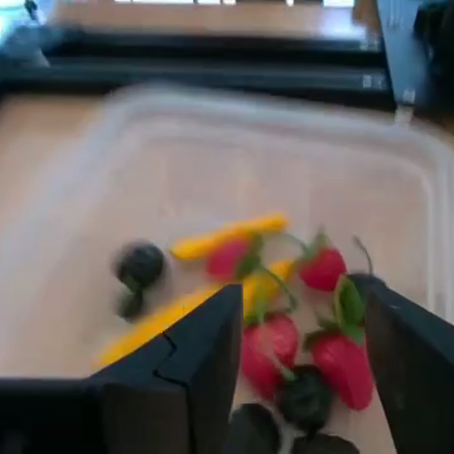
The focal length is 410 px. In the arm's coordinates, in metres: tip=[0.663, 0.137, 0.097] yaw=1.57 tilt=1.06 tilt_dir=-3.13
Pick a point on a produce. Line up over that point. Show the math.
Produce: at (320, 273)
Going straight down, the gripper lands at: (296, 392)
Gap right in the picture ≈ 0.015 m
Gap up in the picture ≈ 0.059 m
Picture right, in the arm's axes = (cos(yaw), sin(yaw)) = (cos(1.57), sin(1.57)) = (0.001, 1.000)
Picture up, in the arm's axes = (-sin(yaw), cos(yaw)) = (-1.000, 0.001)
Move = gap right · picture right + gap up · picture up = 0.015 · (0.001, 1.000) + 0.059 · (-1.000, 0.001) = (-0.059, 0.015) m
Target = tip + move = (0.663, 0.137) + (-0.059, 0.015) = (0.604, 0.152) m
Distance to move = √((-0.059)² + 0.015²) = 0.061 m
Lined up before moving (within 0.02 m)? 0.061 ≥ 0.02, so no
